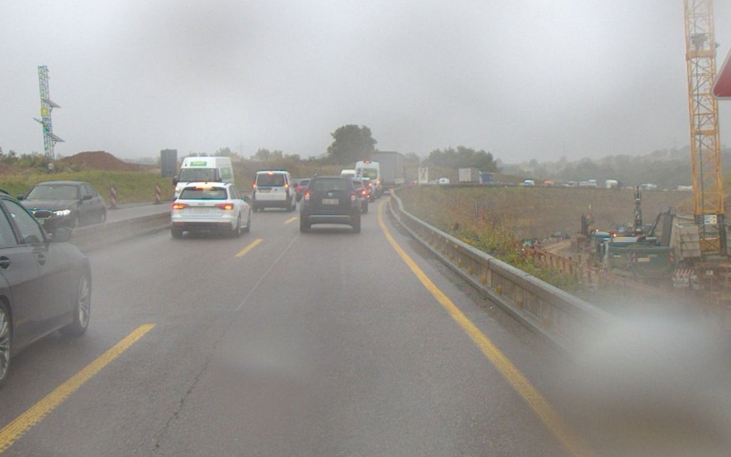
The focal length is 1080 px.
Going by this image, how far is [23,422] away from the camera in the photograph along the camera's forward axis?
22.7 feet

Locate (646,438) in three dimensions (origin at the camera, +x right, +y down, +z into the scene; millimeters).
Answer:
(1918, 1367, 7475)

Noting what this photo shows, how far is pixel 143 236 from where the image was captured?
2717cm

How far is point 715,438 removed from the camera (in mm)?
7208

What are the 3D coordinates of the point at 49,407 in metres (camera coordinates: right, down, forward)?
(-2.13, 1.15, 7.32)

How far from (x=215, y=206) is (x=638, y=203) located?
67.7 ft

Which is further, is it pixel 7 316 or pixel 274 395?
pixel 274 395

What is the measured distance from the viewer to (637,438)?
7.48m

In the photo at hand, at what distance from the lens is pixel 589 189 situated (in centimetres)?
754

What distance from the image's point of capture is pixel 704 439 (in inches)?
245

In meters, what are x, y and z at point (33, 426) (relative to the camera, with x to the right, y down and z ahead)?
(-2.07, 1.17, 6.77)

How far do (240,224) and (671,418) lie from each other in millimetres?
20961

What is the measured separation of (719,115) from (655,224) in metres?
0.86

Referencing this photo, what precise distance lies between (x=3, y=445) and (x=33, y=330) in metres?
0.69

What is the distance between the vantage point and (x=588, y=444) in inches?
293

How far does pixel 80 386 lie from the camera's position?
26.8 feet

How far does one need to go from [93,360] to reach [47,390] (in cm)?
149

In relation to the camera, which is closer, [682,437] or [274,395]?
[682,437]

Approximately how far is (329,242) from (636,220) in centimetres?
1936

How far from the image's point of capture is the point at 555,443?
7.40 meters
